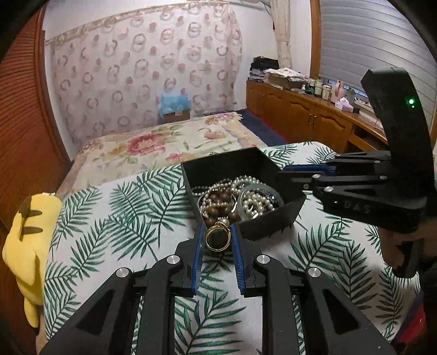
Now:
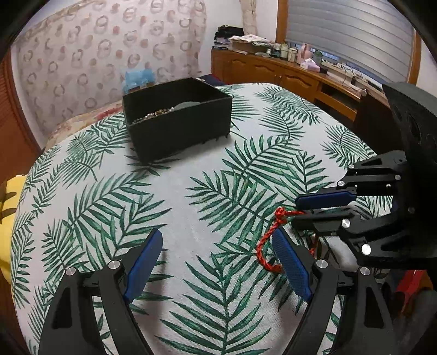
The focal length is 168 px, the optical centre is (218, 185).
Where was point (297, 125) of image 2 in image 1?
hidden
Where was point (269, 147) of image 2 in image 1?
[326, 239]
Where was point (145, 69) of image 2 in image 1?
[181, 95]
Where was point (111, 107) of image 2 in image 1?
[146, 132]
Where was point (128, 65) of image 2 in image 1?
[164, 88]
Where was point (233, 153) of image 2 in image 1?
[297, 250]
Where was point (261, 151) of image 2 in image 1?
[319, 246]
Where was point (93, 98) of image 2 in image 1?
[126, 117]
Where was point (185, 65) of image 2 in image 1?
[221, 95]
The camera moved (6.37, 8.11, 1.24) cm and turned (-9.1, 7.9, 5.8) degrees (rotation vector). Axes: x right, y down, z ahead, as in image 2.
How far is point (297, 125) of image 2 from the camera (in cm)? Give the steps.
In image 1: hidden, so can't triangulate
Estimated depth ~ 25.9 cm
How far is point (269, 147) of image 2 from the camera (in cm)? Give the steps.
In image 1: (326, 239)
Lens distortion: too large to triangulate
Estimated depth ~ 21.4 cm
